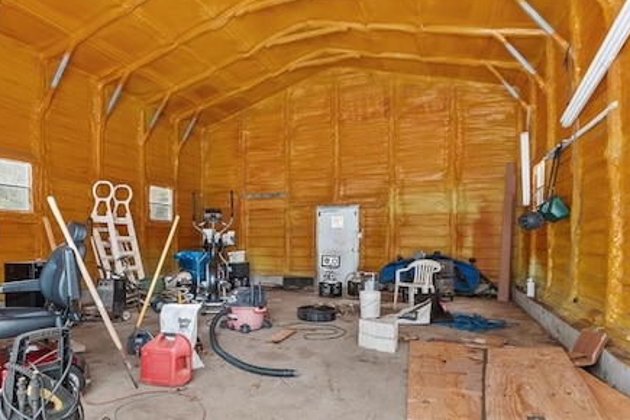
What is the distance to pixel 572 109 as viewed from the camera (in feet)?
15.2

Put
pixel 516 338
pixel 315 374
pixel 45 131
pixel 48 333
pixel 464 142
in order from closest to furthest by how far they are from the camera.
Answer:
pixel 48 333, pixel 315 374, pixel 516 338, pixel 45 131, pixel 464 142

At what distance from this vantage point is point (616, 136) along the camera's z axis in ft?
12.0

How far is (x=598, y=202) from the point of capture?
13.3 ft

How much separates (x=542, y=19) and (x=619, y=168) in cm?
272

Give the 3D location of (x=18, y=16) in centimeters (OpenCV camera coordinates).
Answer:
(-387, -250, 489)

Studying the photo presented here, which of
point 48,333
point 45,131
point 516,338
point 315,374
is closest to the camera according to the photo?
point 48,333

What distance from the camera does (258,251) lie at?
9404mm

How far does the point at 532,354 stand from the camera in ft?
11.1

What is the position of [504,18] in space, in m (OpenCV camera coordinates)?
(2.53, -2.59, 5.90)

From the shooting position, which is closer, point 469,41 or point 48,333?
point 48,333

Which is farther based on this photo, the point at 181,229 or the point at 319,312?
the point at 181,229

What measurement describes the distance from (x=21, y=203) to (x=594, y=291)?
7102 millimetres

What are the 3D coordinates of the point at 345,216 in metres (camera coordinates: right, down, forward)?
(0.61, 0.17, 8.84)

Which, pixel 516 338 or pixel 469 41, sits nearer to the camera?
pixel 516 338

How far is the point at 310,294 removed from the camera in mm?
8072

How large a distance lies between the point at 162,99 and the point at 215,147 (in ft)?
6.58

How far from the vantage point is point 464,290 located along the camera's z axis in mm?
7733

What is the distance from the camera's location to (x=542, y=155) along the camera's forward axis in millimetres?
6386

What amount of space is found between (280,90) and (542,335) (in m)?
7.11

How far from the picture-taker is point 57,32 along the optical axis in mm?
5378

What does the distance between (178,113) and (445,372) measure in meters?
7.58

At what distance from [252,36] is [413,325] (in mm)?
5323
